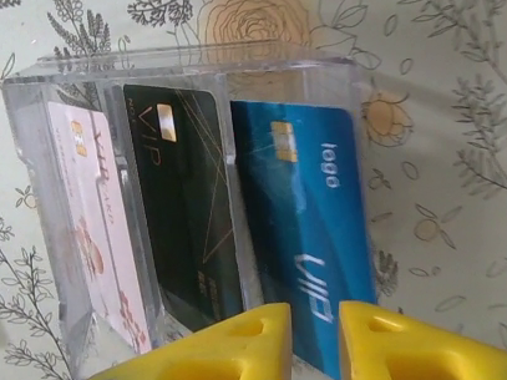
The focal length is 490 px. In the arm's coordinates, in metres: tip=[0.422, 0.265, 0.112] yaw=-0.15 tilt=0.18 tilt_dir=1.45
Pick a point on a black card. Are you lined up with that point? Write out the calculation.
Black card: pixel (188, 202)
Where the gripper would land: (313, 167)
Error right in the picture ≈ -0.037 m
Error up in the picture ≈ 0.005 m (measured in the arm's xy plane; from this camera angle, the point appears below the landing spot)
Picture right, in the arm's axes = (cos(yaw), sin(yaw)) = (cos(-0.15), sin(-0.15)) = (0.989, -0.149)
Picture up, in the arm's axes = (-sin(yaw), cos(yaw)) = (0.149, 0.989)
Move = error right * picture right + error up * picture up = -0.037 * (0.989, -0.149) + 0.005 * (0.149, 0.989) = (-0.036, 0.010) m
New position = tip + move = (0.422, 0.265) + (-0.036, 0.010) = (0.386, 0.275) m
Distance to move = sqrt((-0.036)^2 + 0.010^2) = 0.037 m
Lined up (within 0.02 m)? 0.037 >= 0.02, so no
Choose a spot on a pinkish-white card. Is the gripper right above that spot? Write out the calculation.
Pinkish-white card: pixel (95, 214)
Where the gripper would land: (313, 167)
Error right in the picture ≈ -0.076 m
Error up in the picture ≈ -0.007 m
Picture right, in the arm's axes = (cos(yaw), sin(yaw)) = (cos(-0.15), sin(-0.15)) = (0.989, -0.149)
Picture up, in the arm's axes = (-sin(yaw), cos(yaw)) = (0.149, 0.989)
Move = error right * picture right + error up * picture up = -0.076 * (0.989, -0.149) + (-0.007) * (0.149, 0.989) = (-0.076, 0.004) m
New position = tip + move = (0.422, 0.265) + (-0.076, 0.004) = (0.346, 0.269) m
Distance to move = sqrt((-0.076)^2 + 0.004^2) = 0.076 m
Lined up (within 0.02 m)? 0.076 >= 0.02, so no
